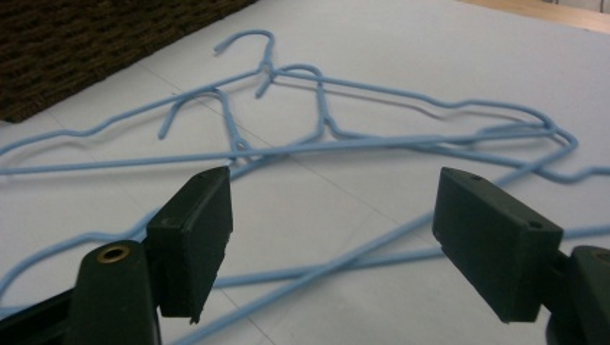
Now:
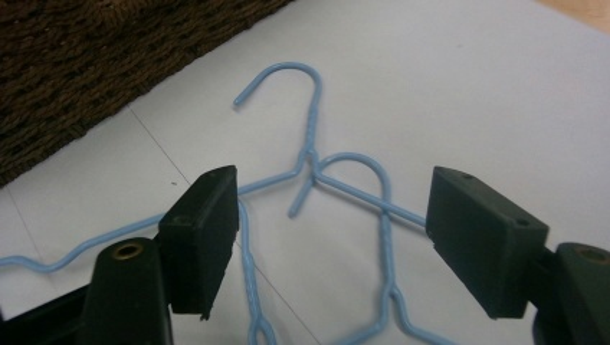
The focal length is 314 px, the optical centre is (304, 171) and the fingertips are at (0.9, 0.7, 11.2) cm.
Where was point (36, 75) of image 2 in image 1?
[80, 25]
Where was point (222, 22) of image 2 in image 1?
[203, 10]
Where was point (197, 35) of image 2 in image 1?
[186, 17]
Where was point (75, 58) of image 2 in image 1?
[105, 17]
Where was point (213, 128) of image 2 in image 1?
[200, 66]
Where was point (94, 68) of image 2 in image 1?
[116, 28]
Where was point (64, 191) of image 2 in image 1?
[91, 107]
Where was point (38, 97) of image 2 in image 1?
[78, 41]
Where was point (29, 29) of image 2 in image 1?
out of view
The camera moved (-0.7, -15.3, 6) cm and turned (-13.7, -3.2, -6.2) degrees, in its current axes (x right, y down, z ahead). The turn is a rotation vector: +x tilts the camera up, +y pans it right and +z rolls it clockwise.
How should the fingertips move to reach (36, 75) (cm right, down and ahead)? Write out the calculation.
In image 1: (80, 25)
Lens distortion: small
Without the rotation = (80, 25) rotated by (13.7, 3.2, 6.2) degrees = (94, -99)
Parallax in y = -99 − 75 = -174 px
Pixels from centre = -99 − 171 = -270 px
Depth = (focal length × move down − pixels from centre × move ahead) ÷ parallax = (314 × (-15.3) − (-270) × 6) ÷ (-174) = (-4804.2 − (-1620)) ÷ (-174) = -3184.2 ÷ (-174) = 18.3 cm
Right of the camera ≈ -15.8 cm
Down from the camera ≈ -5.7 cm
Offset = (right, down, depth) − fingertips = (-15.8, -5.7, 18.3) − (0.9, 0.7, 11.2) = (-16.7, -6.4, 7.1) cm
Between the fingers? no
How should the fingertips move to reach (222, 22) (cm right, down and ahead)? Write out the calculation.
In image 1: (203, 10)
Lens distortion: small
Without the rotation = (203, 10) rotated by (13.7, 3.2, 6.2) degrees = (231, -108)
Parallax in y = -108 − 22 = -130 px
Pixels from centre = -108 − 171 = -279 px
Depth = (focal length × move down − pixels from centre × move ahead) ÷ parallax = (314 × (-15.3) − (-279) × 6) ÷ (-130) = (-4804.2 − (-1674)) ÷ (-130) = -3130.2 ÷ (-130) = 24.1 cm
Right of the camera ≈ -6.4 cm
Down from the camera ≈ -11.6 cm
Offset = (right, down, depth) − fingertips = (-6.4, -11.6, 24.1) − (0.9, 0.7, 11.2) = (-7.3, -12.3, 12.9) cm
Between the fingers? no
